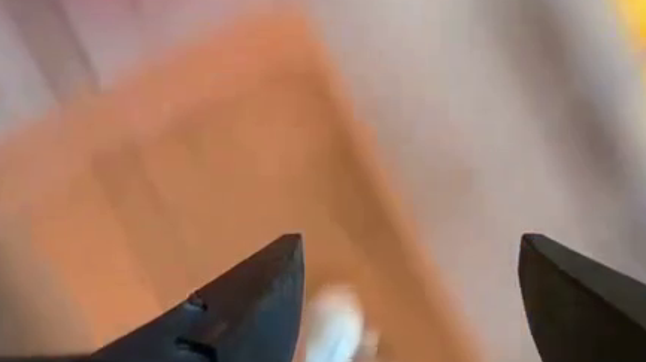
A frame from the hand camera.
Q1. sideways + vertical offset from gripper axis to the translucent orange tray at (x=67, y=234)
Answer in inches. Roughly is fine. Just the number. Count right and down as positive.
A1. (-6, 2)

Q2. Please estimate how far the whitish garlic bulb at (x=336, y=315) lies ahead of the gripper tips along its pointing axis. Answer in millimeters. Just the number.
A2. 73

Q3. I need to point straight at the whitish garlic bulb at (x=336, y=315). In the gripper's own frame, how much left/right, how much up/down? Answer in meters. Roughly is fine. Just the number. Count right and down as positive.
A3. (-0.03, 0.07)

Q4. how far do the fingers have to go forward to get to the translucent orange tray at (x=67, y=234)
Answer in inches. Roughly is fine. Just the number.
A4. 5

